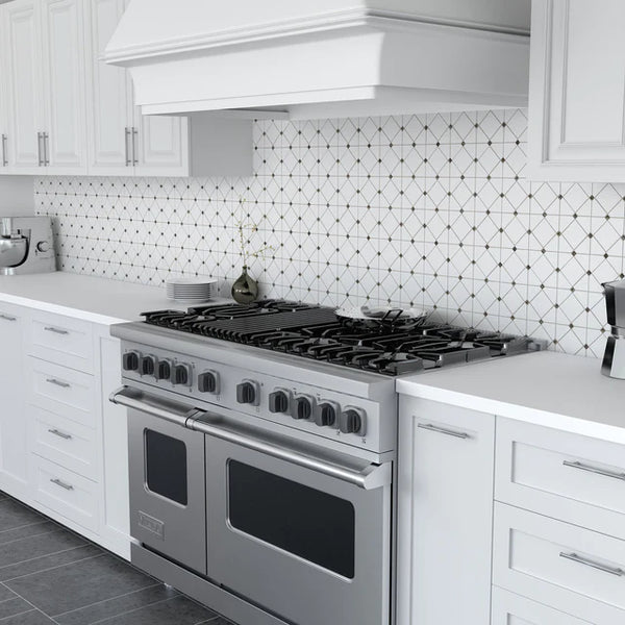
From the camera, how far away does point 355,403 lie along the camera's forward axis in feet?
8.13

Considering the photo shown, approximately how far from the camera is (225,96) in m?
2.91

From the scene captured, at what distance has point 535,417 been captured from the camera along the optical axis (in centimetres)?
216

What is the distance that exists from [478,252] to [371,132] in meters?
0.60

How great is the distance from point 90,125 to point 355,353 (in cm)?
199

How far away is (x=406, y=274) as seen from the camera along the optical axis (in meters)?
3.26

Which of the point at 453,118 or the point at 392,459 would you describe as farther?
the point at 453,118

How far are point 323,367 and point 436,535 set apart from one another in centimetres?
53

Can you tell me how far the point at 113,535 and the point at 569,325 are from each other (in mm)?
1855

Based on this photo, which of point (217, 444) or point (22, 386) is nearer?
point (217, 444)

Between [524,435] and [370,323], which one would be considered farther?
[370,323]

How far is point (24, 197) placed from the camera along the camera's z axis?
512 centimetres

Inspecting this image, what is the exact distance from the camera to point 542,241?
9.37 feet

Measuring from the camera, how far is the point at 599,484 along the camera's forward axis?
2.09 metres

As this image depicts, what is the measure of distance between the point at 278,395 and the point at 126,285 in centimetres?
186

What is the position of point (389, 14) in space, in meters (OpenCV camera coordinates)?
(0.19, -0.74, 2.38)

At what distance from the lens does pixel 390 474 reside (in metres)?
2.49

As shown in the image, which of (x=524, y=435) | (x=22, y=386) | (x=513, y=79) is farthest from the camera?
(x=22, y=386)

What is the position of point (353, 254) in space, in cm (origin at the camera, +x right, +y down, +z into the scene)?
(15, -21, 343)

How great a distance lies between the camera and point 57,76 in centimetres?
424

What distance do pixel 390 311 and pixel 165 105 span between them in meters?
1.01

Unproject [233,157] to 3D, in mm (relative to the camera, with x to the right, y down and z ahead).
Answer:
(-307, -603, 3750)

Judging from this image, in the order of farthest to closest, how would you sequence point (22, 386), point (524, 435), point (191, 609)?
point (22, 386) → point (191, 609) → point (524, 435)
